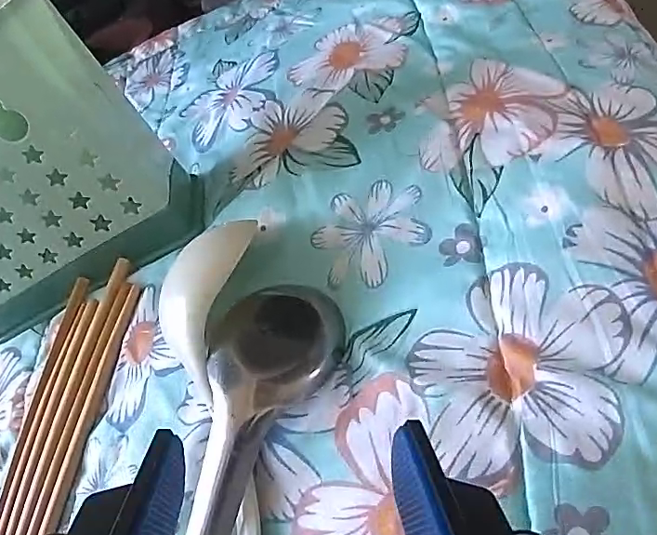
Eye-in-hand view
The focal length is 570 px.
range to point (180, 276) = 20.4 centimeters.
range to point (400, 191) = 21.1 centimeters.
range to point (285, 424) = 17.8 centimeters.
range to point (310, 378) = 18.2 centimeters.
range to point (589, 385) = 14.0 centimeters.
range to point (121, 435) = 20.8 centimeters.
